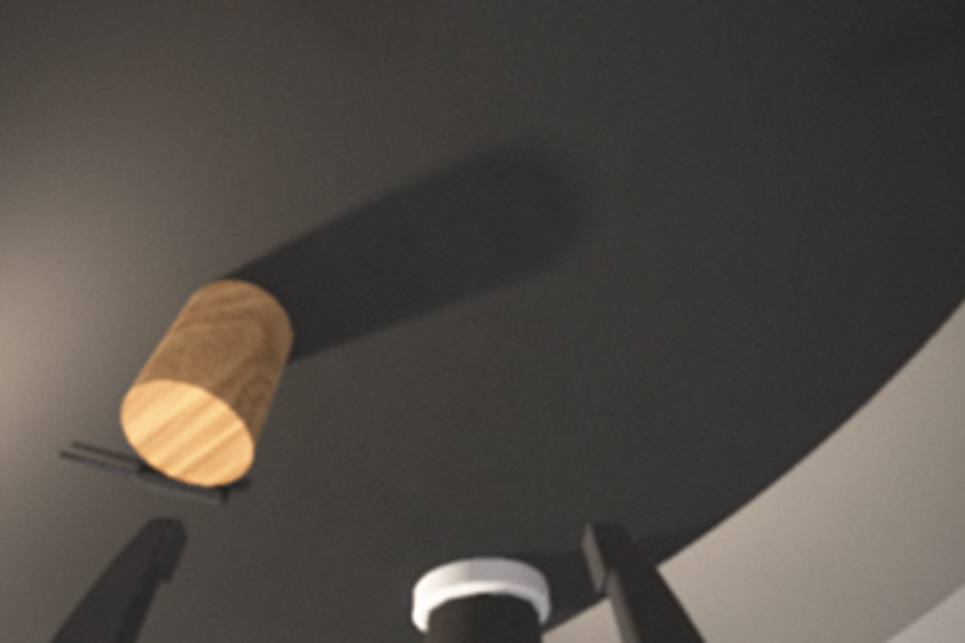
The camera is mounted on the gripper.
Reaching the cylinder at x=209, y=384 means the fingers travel 5.9 centimeters left, 1.0 centimeters up and 5.4 centimeters forward.
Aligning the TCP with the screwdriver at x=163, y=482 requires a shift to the left.
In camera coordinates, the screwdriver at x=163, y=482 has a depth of 28.7 centimeters.
